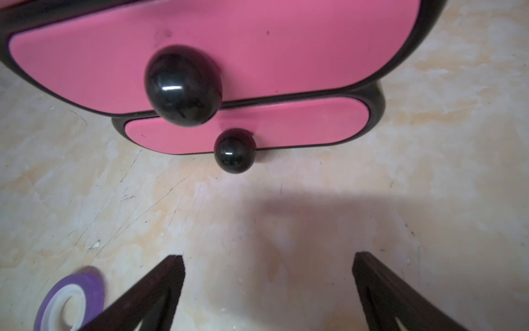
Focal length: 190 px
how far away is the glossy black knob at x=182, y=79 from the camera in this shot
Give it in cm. 7.6
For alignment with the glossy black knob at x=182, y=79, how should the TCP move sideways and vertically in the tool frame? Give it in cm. left 3.5, then up 8.2
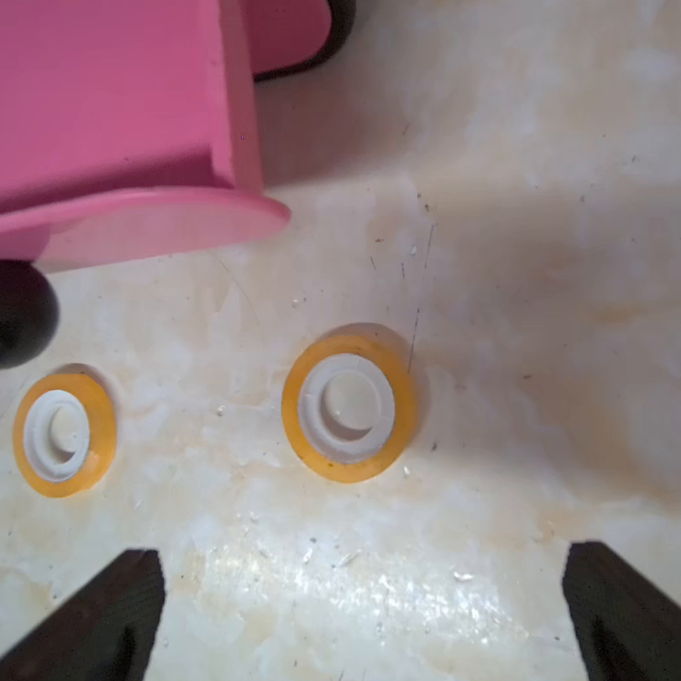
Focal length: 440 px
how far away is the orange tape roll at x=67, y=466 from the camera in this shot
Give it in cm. 21.6
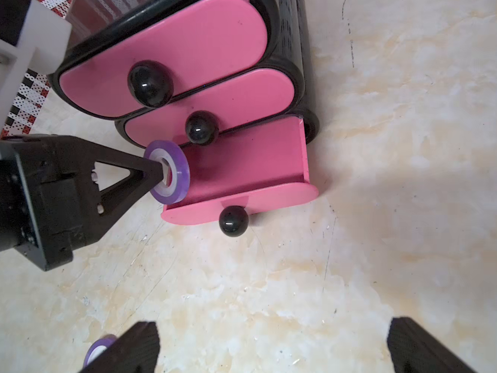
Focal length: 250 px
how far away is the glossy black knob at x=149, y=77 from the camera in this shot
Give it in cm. 17.8
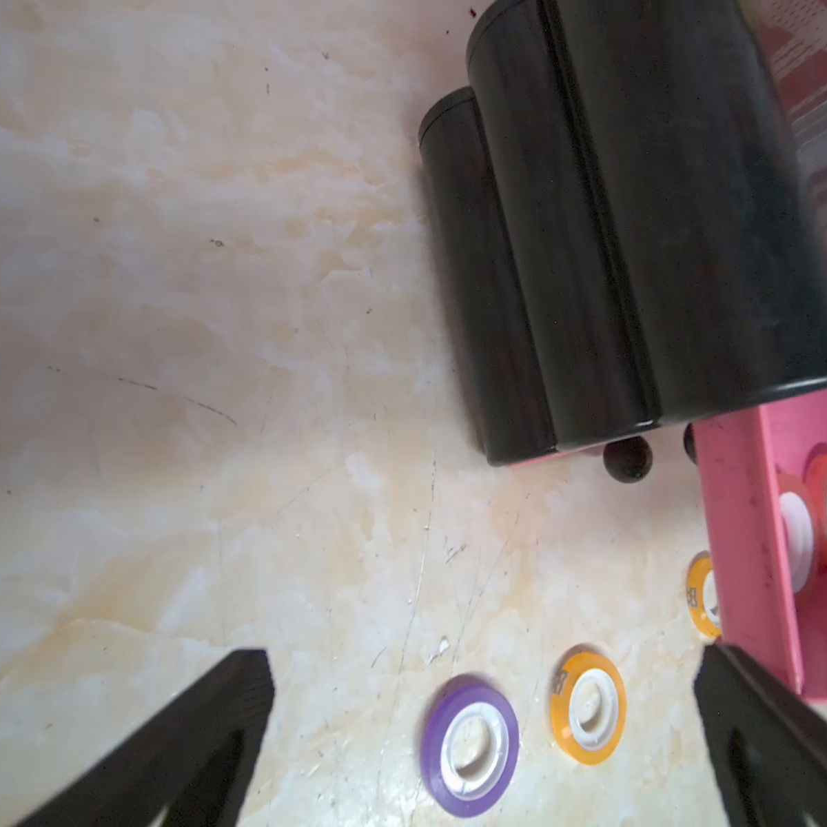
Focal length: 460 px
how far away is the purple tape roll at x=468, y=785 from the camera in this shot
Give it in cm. 22.9
